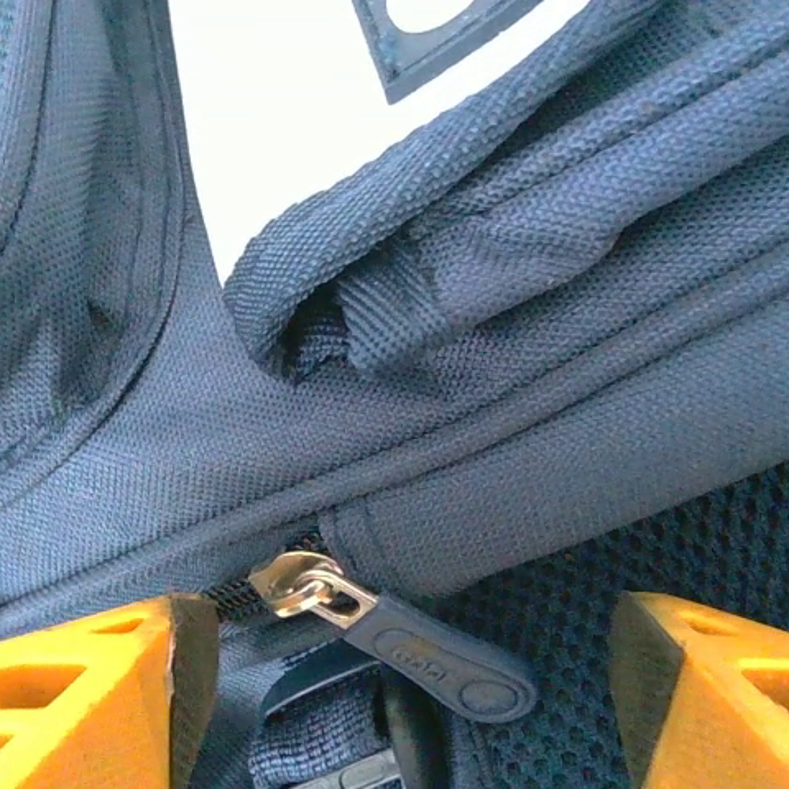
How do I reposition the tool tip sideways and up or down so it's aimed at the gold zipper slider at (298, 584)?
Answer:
left: 0.017m; up: 0.006m
